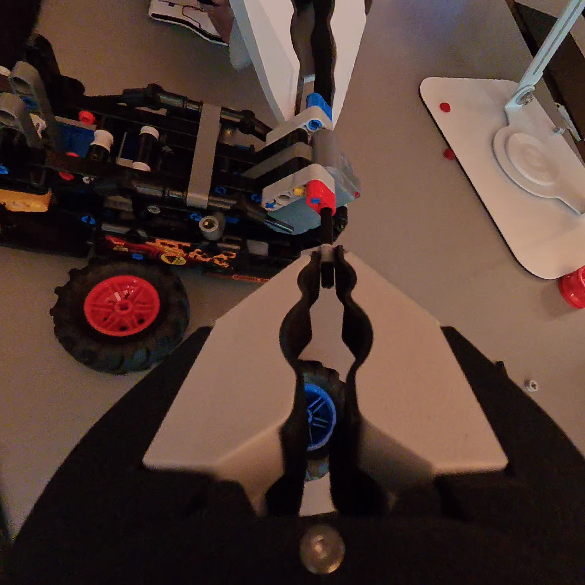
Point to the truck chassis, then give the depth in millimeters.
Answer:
(151, 163), 162 millimeters

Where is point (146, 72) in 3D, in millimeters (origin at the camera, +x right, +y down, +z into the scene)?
(-98, -152, 267)

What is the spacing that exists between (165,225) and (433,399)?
0.134 metres

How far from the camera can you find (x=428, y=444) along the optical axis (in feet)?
0.213

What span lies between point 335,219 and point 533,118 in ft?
1.137

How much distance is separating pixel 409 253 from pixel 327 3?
0.510 feet

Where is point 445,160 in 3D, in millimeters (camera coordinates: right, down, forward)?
(136, -115, 315)

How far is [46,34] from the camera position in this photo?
10.13 inches

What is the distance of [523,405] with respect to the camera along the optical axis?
7.0 centimetres

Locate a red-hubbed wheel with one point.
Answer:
(121, 315)

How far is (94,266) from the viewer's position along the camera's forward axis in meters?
0.176

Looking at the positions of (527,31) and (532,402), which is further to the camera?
(527,31)

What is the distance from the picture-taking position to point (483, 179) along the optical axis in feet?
1.035

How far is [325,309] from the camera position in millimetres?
228

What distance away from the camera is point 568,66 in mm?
464

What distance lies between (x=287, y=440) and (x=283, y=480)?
125 mm

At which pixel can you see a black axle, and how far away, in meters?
(325, 226), 0.147 meters

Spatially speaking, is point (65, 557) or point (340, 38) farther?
point (340, 38)

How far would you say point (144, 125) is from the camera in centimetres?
16.5

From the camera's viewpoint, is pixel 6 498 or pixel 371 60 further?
pixel 371 60
